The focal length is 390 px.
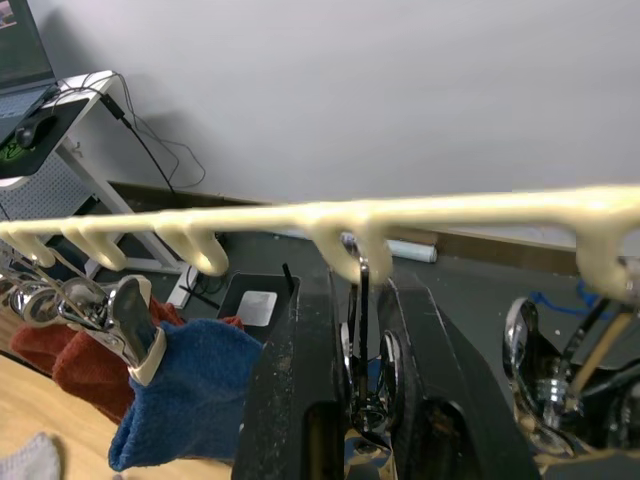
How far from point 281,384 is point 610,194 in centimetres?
5.8

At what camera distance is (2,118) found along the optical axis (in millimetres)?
951

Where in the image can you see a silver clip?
(362,371)

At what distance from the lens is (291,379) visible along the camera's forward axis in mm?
63

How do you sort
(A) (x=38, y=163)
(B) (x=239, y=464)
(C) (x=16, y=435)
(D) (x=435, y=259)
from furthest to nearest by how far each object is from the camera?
(D) (x=435, y=259) > (A) (x=38, y=163) > (C) (x=16, y=435) > (B) (x=239, y=464)

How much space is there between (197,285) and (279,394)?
4.113ft

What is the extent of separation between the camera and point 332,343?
68mm

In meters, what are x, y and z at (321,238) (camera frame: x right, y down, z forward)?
(0.000, 0.000, 0.070)

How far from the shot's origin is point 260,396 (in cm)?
6.2

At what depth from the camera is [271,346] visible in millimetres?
70

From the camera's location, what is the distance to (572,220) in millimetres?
58

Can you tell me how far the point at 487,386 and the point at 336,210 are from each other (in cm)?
3.8

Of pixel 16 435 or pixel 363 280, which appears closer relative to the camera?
pixel 363 280

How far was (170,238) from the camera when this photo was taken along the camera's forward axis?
0.08 metres

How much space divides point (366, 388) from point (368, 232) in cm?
3.5

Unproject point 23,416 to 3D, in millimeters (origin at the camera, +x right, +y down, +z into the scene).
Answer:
(-312, 185, 404)

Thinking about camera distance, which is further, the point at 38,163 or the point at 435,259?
the point at 435,259

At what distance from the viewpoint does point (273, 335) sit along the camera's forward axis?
7.3 cm
